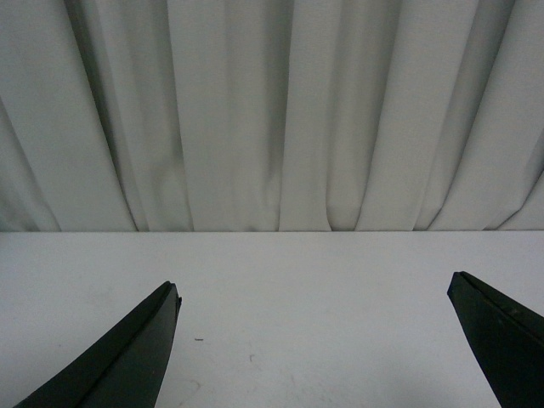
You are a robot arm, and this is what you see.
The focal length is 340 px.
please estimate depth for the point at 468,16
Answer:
358mm
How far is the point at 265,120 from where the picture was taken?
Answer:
445mm
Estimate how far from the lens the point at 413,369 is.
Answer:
357mm
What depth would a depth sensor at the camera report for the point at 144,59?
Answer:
404mm
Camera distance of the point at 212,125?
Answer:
441mm
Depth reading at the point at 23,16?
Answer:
375mm
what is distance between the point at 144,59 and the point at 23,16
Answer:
132mm
